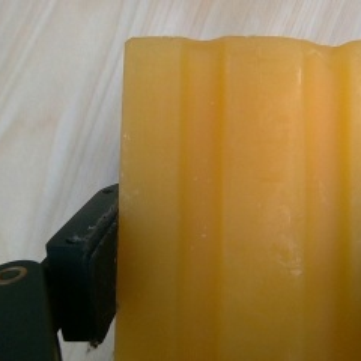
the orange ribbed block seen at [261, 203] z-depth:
7.0 centimeters.
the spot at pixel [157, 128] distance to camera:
7.6 centimeters.
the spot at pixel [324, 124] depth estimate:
7.0 centimeters.
